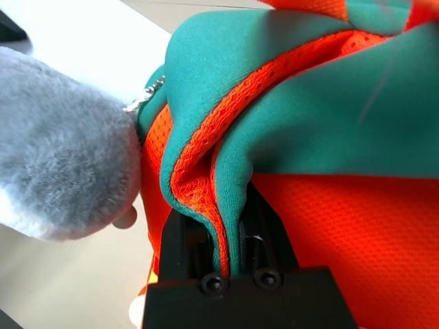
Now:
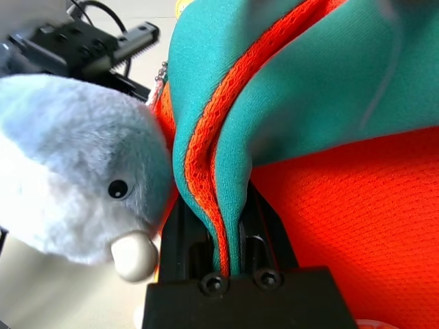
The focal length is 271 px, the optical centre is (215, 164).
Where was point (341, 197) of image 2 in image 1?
[342, 216]
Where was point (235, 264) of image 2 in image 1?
moved
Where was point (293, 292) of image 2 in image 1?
on the gripper
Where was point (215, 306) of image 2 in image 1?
on the gripper
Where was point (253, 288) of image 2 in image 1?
on the gripper
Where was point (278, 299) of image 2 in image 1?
on the gripper
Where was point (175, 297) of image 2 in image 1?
on the gripper
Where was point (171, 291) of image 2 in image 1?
on the gripper
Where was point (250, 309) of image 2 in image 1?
on the gripper
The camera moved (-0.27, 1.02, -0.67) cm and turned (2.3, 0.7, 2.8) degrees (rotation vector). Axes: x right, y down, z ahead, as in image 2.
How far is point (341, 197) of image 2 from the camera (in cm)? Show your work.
Same point in image 1: (342, 216)
Lens distortion: small
Without the rotation = (342, 216) rotated by (-2.3, -0.7, -2.8) degrees = (342, 221)
Disparity in y = 221 - 197 = 24 px
Pixels from centre = 221 - 164 = 57 px
Depth = (focal length * move down - pixels from centre * move ahead) / disparity = (271 * 1.02 - 57 * (-0.67)) / 24 = (276.42 - (-38.19)) / 24 = 314.61 / 24 = 13.1 cm
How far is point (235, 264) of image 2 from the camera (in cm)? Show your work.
Same point in image 1: it moved, so can't triangulate
Depth by eye ≈ 8.5 cm
